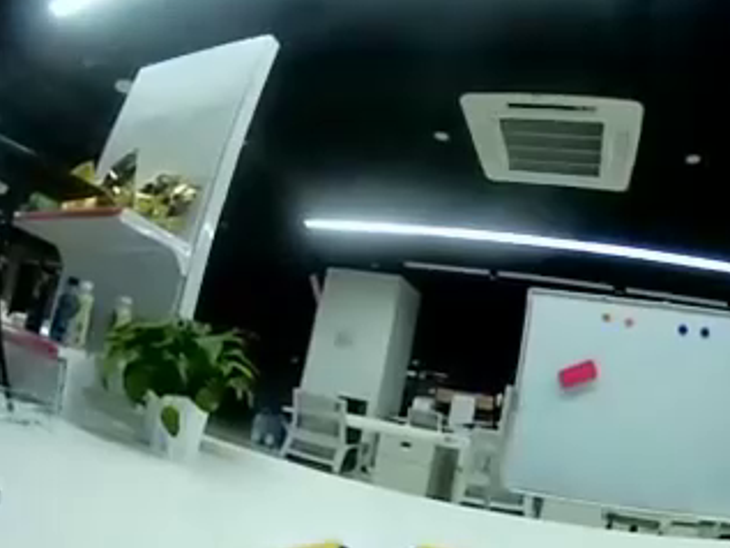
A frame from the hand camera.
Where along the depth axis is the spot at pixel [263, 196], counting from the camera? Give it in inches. Looks like 177.9 inches.
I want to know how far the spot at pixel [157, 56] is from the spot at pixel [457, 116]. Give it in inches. Approximately 76.9 inches.
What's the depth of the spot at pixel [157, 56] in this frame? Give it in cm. 272.2 centimeters.
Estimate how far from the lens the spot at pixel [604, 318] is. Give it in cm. It's 125.4 centimeters away.
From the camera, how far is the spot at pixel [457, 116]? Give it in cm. 281.6 centimeters, roughly.
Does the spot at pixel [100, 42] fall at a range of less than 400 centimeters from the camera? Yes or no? Yes.
